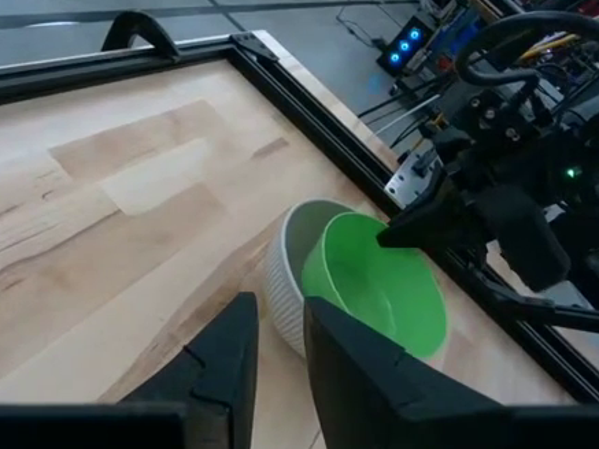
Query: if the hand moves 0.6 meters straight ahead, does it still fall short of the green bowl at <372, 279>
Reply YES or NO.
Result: NO
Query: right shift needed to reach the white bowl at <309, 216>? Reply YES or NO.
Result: YES
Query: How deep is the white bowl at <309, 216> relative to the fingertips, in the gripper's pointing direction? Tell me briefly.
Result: 0.260 meters or so.
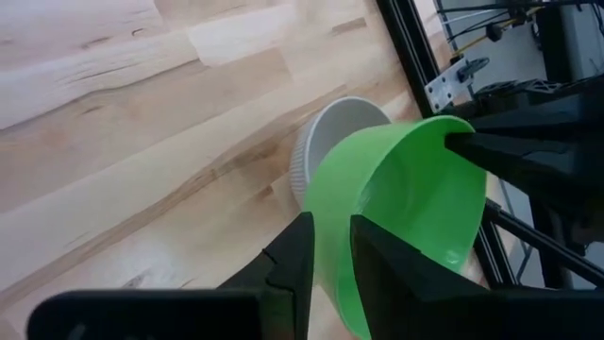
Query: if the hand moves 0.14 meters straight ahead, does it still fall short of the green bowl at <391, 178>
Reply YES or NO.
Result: NO
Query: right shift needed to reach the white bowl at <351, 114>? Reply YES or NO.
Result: YES
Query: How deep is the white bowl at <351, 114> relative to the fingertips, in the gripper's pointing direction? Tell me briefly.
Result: 0.236 meters or so.
